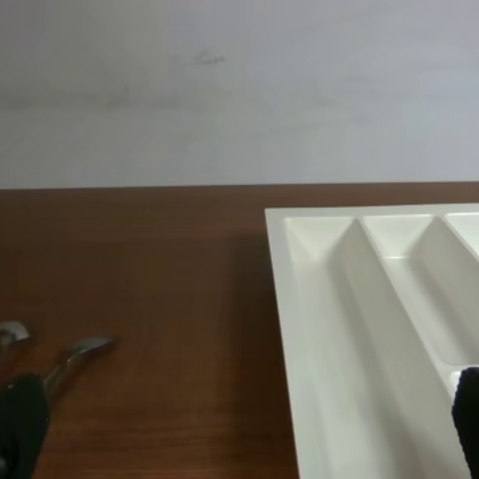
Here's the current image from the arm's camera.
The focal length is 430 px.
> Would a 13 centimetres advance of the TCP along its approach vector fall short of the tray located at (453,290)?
yes
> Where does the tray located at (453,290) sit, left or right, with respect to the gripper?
right
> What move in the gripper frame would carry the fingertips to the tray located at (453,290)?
right 18.0 centimetres, then down 14.0 centimetres, then forward 26.0 centimetres
